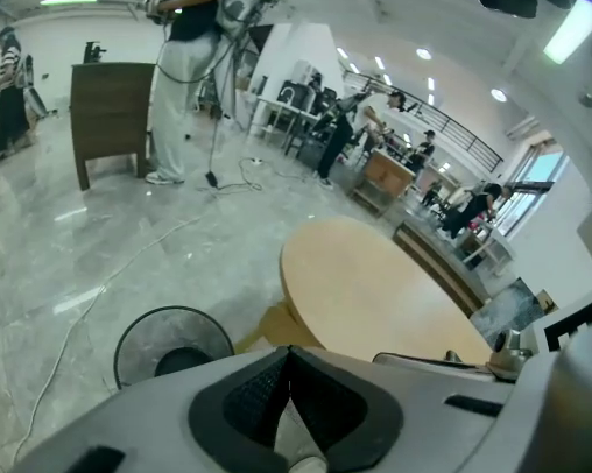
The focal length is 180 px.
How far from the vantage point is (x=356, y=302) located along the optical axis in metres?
0.28

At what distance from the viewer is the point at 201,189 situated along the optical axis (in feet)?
3.67

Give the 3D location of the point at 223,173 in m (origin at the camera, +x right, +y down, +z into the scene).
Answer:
(-0.626, -0.570, 1.450)

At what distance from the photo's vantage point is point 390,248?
0.52m

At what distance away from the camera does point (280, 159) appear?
253.6 centimetres

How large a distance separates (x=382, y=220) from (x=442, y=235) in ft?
4.59

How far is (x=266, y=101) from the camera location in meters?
2.87

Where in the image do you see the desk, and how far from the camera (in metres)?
(371, 289), 0.321 metres

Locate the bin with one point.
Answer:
(139,341)

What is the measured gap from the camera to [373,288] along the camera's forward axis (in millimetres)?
326

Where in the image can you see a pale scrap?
(304, 471)

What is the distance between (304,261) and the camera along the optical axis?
301 millimetres

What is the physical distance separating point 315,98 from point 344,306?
406.8 centimetres

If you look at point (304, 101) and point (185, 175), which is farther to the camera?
point (304, 101)

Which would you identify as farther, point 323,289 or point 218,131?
point 218,131

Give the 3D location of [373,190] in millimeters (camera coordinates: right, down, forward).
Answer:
(1113, -677, 2454)

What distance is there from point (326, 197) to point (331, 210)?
1.015ft

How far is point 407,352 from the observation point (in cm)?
23.5

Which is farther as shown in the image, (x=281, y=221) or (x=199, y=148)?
(x=199, y=148)

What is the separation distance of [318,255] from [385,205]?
95.19 inches
